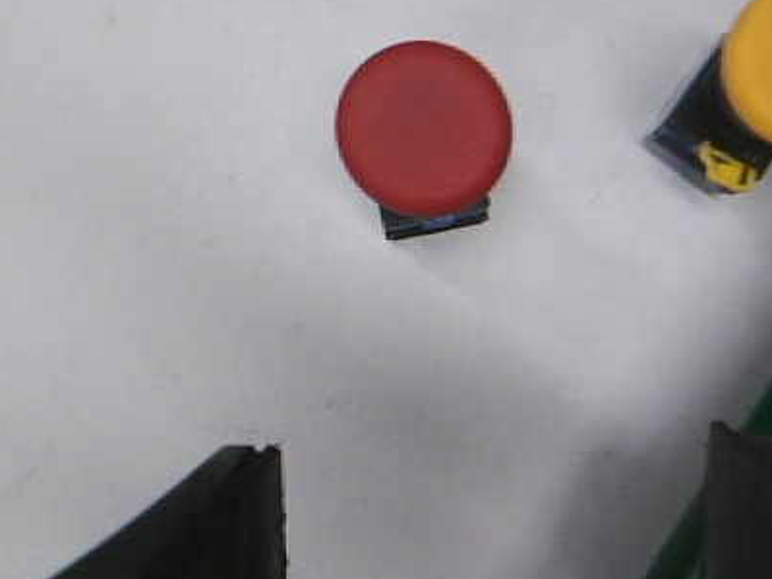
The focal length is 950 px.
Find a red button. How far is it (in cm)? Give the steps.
Position in the image: (424, 124)
Edge pixels: (424, 41), (424, 215)
Size in the image = 215 - 41 = 174 px
Real size ≈ 3.8 cm
Depth = focal length × real size / size in the image = 950 × 3.8 / 174 = 20.7 cm
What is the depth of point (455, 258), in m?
0.279
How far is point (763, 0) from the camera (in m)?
0.218
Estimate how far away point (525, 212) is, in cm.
28.1
